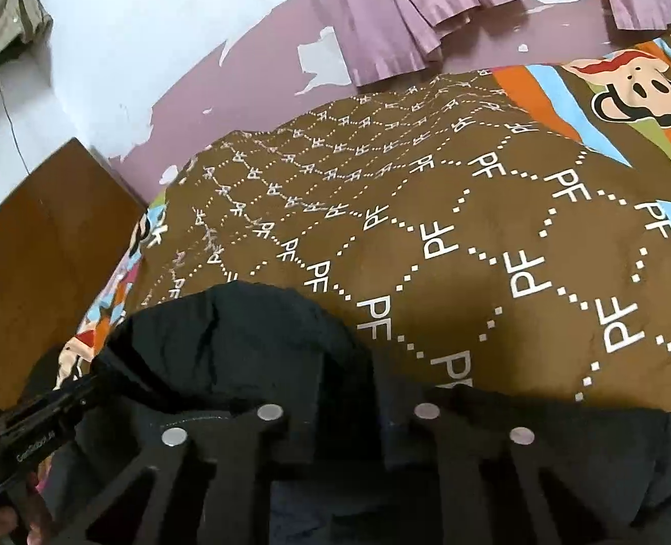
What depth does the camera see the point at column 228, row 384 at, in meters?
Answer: 0.174 m or so.
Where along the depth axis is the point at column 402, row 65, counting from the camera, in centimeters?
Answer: Close to 58.6 cm.
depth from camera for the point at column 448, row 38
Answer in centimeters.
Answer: Depth: 55.5 cm.
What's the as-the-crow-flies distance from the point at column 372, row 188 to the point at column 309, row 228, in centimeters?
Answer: I get 8.0 cm.
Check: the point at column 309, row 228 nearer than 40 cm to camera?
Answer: yes
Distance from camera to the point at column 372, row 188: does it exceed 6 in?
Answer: yes
